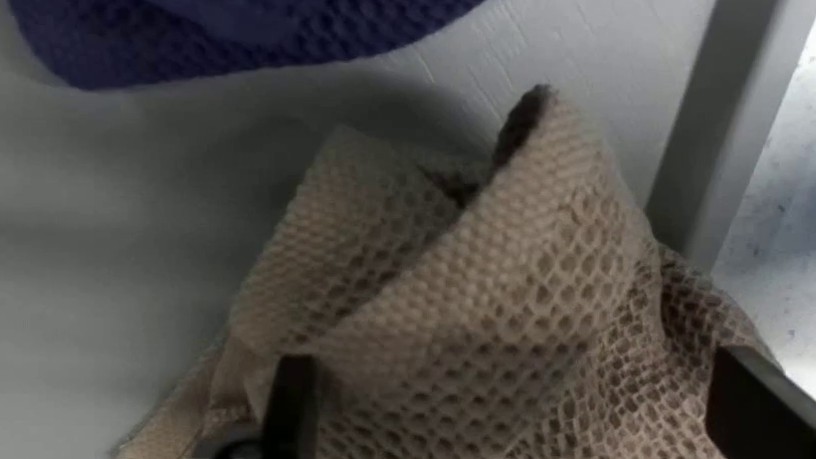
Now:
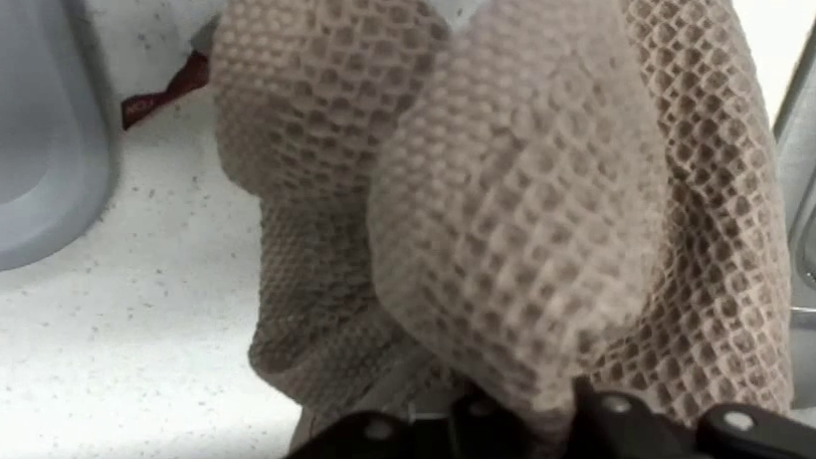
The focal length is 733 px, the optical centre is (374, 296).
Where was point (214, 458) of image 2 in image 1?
out of view
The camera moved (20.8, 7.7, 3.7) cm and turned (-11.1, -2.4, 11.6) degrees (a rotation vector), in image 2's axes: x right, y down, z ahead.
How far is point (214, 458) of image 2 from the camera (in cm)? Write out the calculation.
In image 1: out of view, so can't triangulate
Estimated depth ≈ 41.0 cm
